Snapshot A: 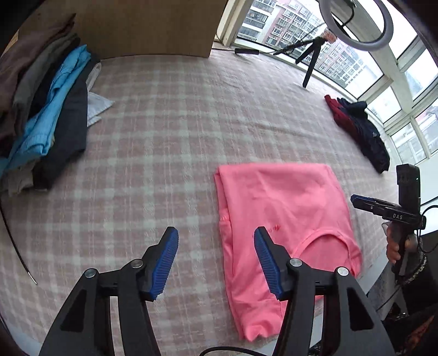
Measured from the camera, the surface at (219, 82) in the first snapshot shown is 8.8 inches away.
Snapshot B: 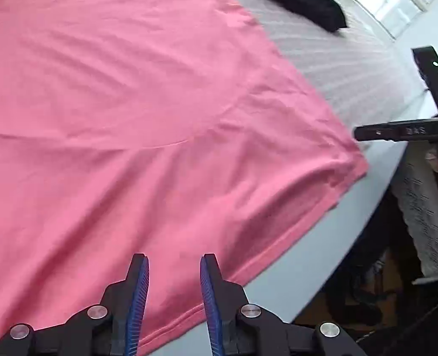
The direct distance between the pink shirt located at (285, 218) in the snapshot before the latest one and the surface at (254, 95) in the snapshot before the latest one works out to 7.5 inches.
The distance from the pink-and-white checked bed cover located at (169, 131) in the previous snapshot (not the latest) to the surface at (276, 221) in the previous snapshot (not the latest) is 5.8 inches.
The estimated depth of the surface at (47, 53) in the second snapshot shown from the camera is 7.8 inches.
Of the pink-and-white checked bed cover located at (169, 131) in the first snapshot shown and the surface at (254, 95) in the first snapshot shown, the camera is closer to the pink-and-white checked bed cover located at (169, 131) in the first snapshot shown.
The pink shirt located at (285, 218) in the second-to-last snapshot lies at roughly 6.7 inches from the camera.
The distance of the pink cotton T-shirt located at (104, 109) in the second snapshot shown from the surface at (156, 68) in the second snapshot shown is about 3.1 inches.
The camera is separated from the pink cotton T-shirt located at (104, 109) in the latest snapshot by 7.9 inches.
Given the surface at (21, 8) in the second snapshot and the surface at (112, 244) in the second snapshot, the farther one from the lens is the surface at (21, 8) in the second snapshot.
